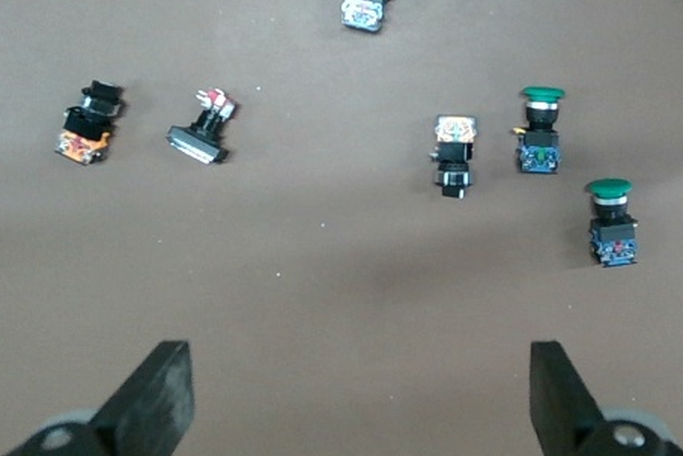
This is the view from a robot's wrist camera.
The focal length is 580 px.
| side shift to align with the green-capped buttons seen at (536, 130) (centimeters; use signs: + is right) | +14.5 |
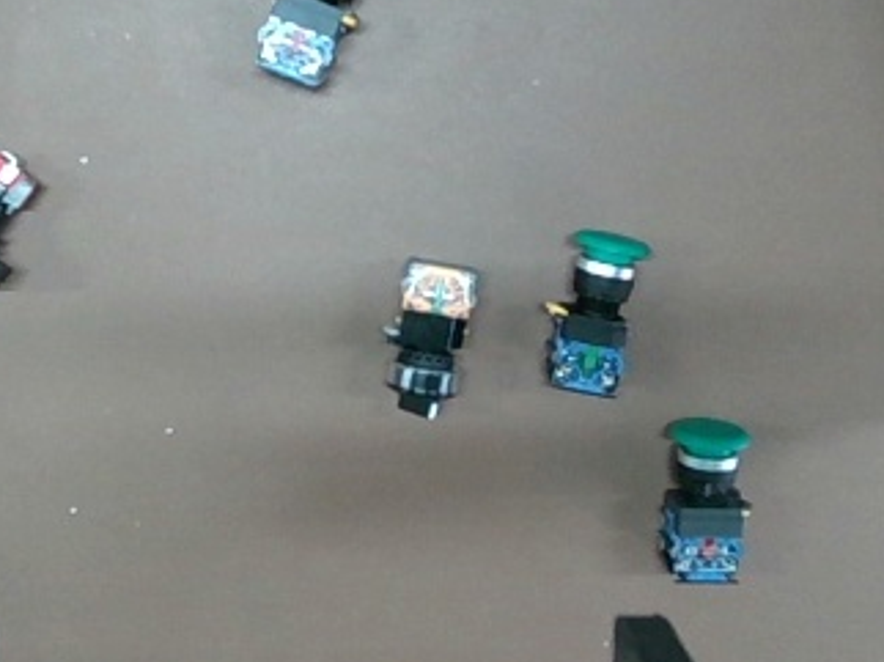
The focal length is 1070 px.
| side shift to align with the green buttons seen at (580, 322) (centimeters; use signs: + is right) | +11.9 |
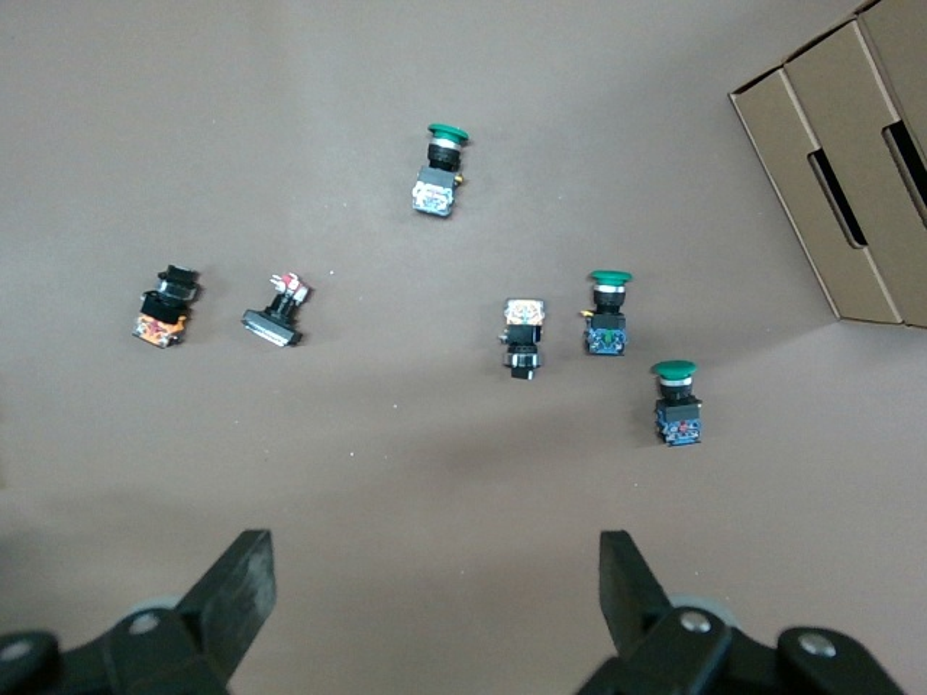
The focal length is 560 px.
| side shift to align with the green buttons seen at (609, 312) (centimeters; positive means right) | +14.8 |
